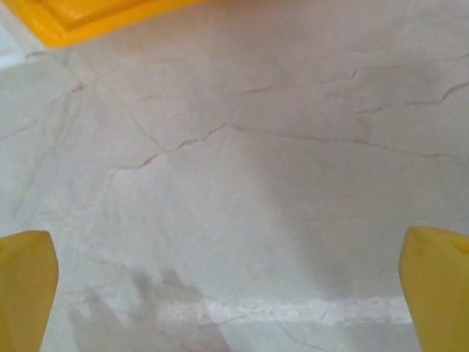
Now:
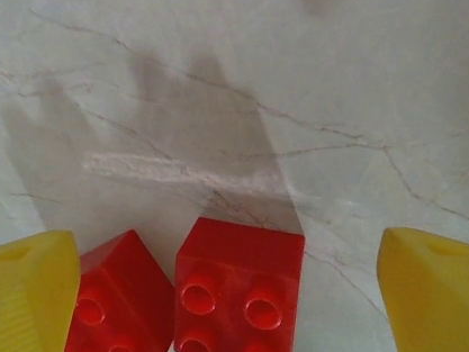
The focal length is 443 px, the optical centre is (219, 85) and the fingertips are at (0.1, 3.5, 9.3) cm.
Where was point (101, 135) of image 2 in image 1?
[124, 323]
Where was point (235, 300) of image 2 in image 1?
out of view
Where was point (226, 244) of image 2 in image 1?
out of view
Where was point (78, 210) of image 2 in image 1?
out of view
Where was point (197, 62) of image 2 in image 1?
[166, 274]
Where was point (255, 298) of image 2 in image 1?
out of view
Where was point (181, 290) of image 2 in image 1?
out of view
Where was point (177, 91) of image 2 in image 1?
[159, 292]
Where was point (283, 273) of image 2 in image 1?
out of view
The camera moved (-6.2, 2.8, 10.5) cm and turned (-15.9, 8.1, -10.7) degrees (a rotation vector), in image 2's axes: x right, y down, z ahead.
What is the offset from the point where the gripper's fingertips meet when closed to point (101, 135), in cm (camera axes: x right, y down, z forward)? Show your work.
Same point in image 1: (124, 323)
Lens distortion: small
Corrected for the turn = (124, 323) rotated by (15.9, -8.1, 10.7) degrees = (39, 164)
Parallax in x = 39 - 101 = -62 px
Pixels from centre = 39 - 219 = -180 px
Depth = (focal length * move right - pixels from centre * move ahead) / parallax = (443 * (-6.2) - (-180) * 10.5) / (-62) = (-2746.6 - (-1890)) / (-62) = -856.6 / (-62) = 13.8 cm
Right of the camera = (x - centre x) * depth / focal length = (101 - 219) * 13.8 / 443 = -3.7 cm
Down from the camera = (y - centre y) * depth / focal length = (135 - 85) * 13.8 / 443 = 1.6 cm
Offset = (right, down, depth) - fingertips = (-3.7, 1.6, 13.8) - (0.1, 3.5, 9.3) = (-3.8, -1.9, 4.5) cm
Between the fingers? no
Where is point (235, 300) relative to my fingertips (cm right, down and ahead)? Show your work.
Same point in image 1: out of view, so can't triangulate
Depth by eye: about 11.0 cm
Right of the camera = (x - centre x) * depth / focal length = (235 - 219) * 11.0 / 443 = 0.4 cm
Down from the camera = (y - centre y) * depth / focal length = (300 - 85) * 11.0 / 443 = 5.3 cm
Offset = (right, down, depth) - fingertips = (0.4, 5.3, 11.0) - (0.1, 3.5, 9.3) = (0.3, 1.8, 1.7) cm
Between the fingers? no
